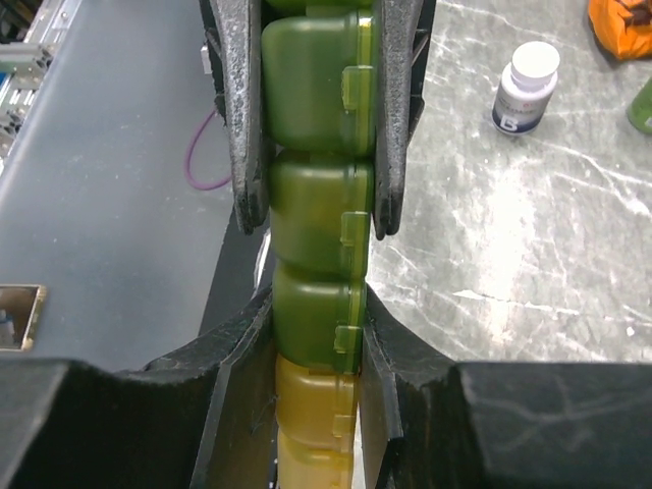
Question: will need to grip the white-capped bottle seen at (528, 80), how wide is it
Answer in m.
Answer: 0.048 meters

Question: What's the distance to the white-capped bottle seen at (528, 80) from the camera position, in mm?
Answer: 362 millimeters

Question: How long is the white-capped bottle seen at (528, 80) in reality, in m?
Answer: 0.092 meters

